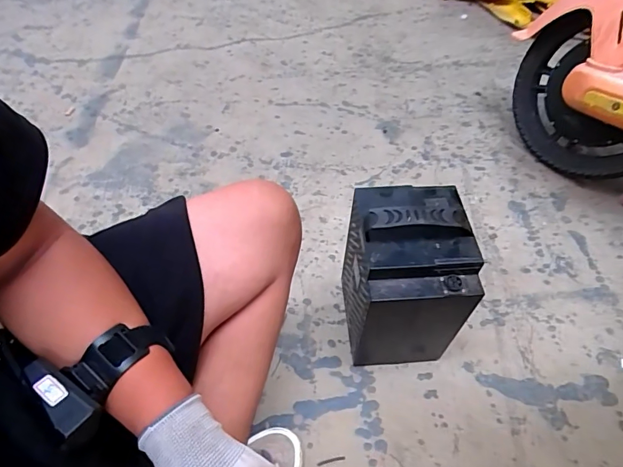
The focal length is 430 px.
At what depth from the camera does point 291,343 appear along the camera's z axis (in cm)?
76.9

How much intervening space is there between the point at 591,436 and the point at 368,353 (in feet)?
1.246

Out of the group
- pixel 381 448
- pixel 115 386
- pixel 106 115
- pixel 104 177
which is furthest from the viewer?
pixel 106 115

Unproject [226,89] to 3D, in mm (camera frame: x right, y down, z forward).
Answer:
(-239, -407, 1212)

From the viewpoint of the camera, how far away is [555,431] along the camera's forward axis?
689 mm

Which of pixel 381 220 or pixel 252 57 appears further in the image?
pixel 252 57

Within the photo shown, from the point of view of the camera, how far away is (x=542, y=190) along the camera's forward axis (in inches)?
39.95

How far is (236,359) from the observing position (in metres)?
0.475

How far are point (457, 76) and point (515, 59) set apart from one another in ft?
0.675

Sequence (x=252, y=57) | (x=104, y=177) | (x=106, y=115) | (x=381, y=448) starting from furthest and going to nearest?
(x=252, y=57), (x=106, y=115), (x=104, y=177), (x=381, y=448)

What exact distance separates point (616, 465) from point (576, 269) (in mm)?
373

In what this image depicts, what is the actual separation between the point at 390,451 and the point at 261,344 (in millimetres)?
327

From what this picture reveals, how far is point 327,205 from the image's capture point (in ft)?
3.158

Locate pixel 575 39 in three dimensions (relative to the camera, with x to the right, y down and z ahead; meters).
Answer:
(0.572, -0.420, 0.926)

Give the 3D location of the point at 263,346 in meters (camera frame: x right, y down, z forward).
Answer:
(-0.056, 0.132, 0.496)

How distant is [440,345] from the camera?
740 millimetres

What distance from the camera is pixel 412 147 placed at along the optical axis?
3.551ft

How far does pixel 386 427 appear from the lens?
2.250 ft

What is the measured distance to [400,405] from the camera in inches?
27.95

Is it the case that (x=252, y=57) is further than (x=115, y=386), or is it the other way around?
(x=252, y=57)

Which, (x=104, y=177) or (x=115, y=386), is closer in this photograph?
(x=115, y=386)

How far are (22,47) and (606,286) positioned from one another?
1638mm

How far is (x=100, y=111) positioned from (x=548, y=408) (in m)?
1.203
